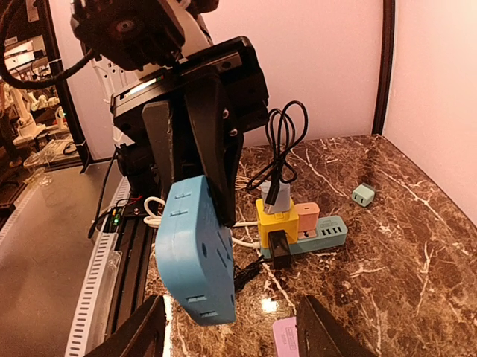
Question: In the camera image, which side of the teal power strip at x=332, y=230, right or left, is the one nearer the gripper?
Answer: left

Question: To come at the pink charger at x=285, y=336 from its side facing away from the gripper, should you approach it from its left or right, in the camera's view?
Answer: right

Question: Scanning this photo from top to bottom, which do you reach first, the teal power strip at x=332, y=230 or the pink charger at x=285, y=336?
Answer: the teal power strip

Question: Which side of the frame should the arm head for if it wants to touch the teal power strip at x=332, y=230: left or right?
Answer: right

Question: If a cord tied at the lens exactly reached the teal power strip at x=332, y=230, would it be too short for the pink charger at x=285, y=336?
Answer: no

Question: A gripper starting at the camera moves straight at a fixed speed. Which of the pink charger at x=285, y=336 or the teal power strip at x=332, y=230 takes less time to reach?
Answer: the pink charger

